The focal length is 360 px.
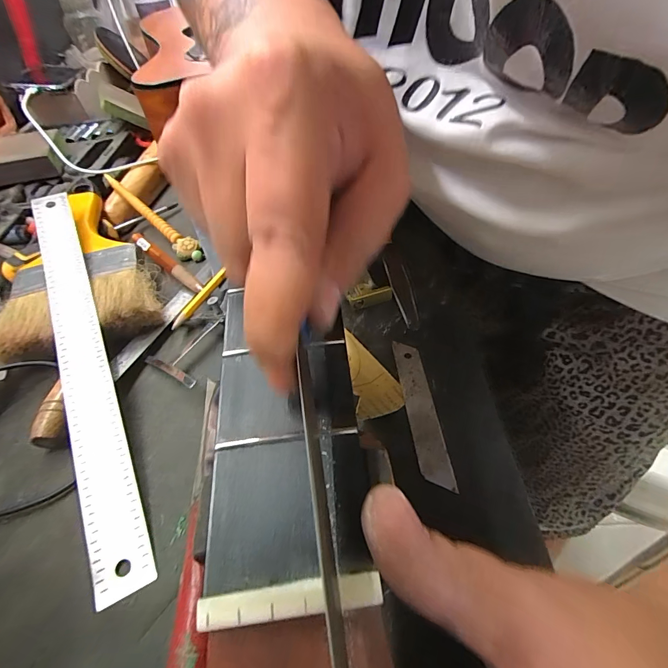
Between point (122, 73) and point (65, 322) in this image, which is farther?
point (122, 73)

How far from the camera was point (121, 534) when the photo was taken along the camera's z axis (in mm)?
193

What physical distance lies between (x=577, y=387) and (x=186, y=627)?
0.336m

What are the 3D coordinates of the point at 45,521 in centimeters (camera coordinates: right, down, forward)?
(-16.2, 10.5, 20.4)

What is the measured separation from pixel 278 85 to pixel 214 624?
12.8cm

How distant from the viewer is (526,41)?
0.132 m

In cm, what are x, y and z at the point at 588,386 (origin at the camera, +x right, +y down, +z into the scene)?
(22.2, 4.5, 31.7)

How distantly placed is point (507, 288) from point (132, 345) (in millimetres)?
316

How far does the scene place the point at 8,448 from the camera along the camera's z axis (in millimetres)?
239

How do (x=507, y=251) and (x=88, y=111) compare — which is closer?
(x=507, y=251)

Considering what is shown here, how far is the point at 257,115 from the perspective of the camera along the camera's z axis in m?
0.094

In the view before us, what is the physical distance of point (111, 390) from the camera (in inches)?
9.31

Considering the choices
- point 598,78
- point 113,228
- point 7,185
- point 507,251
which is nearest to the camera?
point 598,78

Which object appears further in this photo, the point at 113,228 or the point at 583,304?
the point at 113,228

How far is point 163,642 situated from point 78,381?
0.519ft

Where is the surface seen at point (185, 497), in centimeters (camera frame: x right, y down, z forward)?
(-8.5, 9.4, 20.8)

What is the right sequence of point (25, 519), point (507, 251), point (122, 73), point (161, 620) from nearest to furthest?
point (161, 620)
point (25, 519)
point (507, 251)
point (122, 73)

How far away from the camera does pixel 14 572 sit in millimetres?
191

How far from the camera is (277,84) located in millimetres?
90

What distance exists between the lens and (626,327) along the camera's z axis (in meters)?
0.281

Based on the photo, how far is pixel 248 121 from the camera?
0.096 meters

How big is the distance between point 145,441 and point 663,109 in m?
0.291

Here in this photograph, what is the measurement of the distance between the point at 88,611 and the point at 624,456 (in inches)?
16.86
